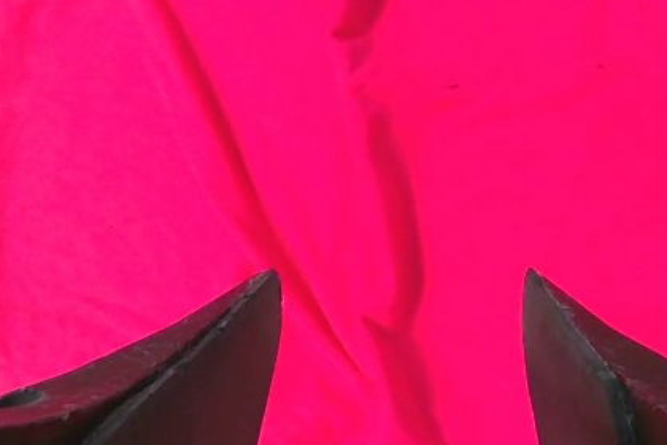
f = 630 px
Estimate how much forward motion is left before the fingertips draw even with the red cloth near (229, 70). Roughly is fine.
Approximately 9 in

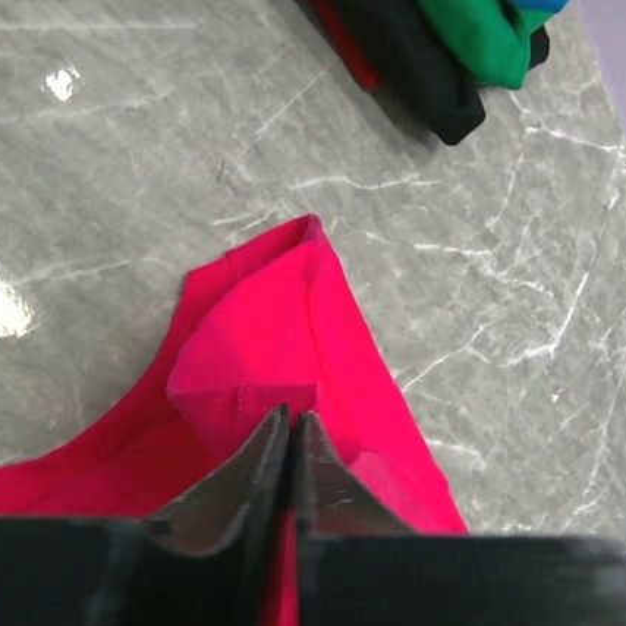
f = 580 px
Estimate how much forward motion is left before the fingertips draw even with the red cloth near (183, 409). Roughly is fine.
Approximately 2 in

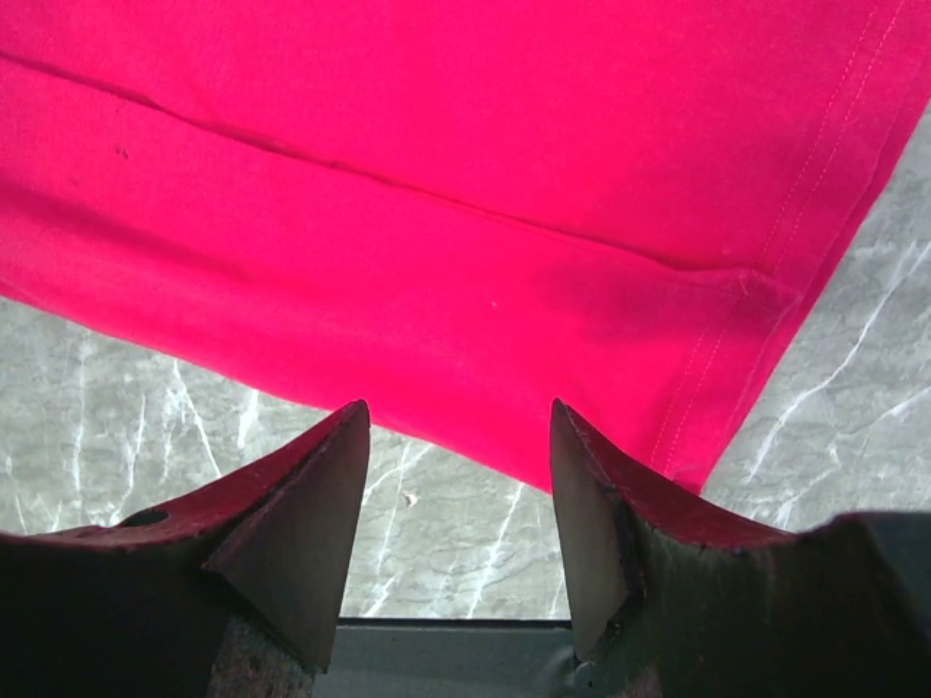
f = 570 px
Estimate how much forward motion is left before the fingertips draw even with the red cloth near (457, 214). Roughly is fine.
Approximately 4 in

